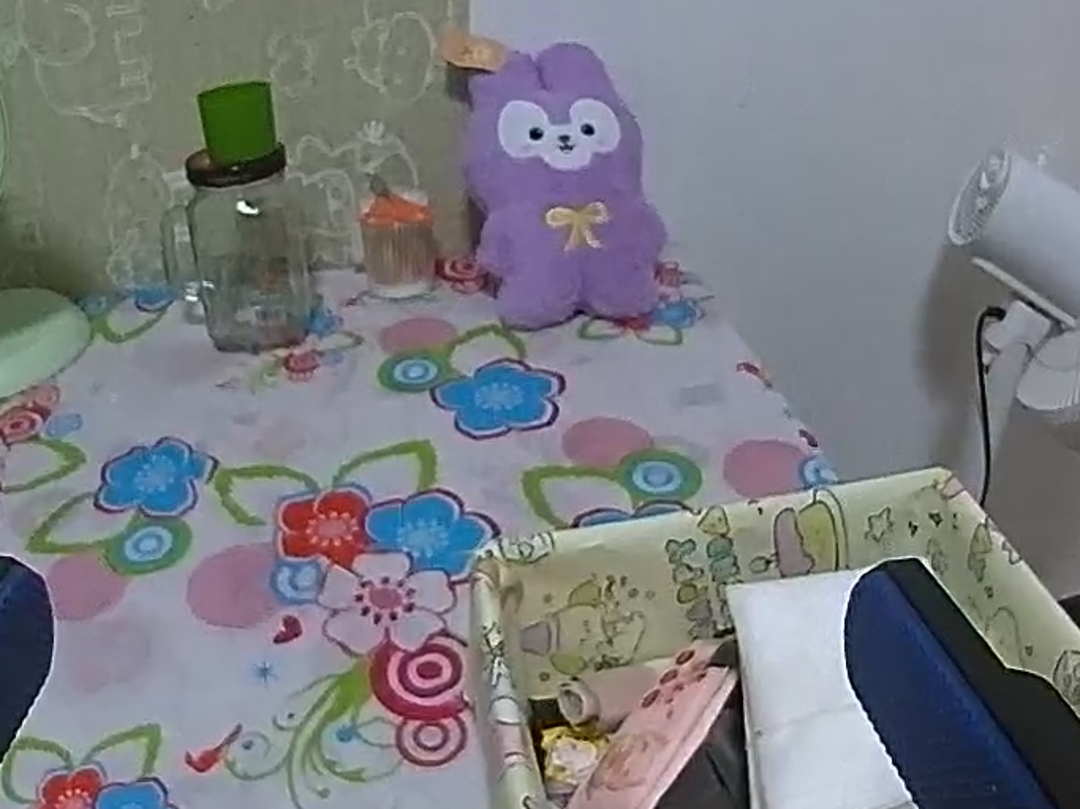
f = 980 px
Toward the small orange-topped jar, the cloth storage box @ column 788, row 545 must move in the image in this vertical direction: up.
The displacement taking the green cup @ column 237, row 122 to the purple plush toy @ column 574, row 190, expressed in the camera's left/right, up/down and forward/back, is 23 cm to the right, 4 cm down and 5 cm forward.
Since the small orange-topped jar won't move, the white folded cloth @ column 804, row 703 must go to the left in the image to meet it.
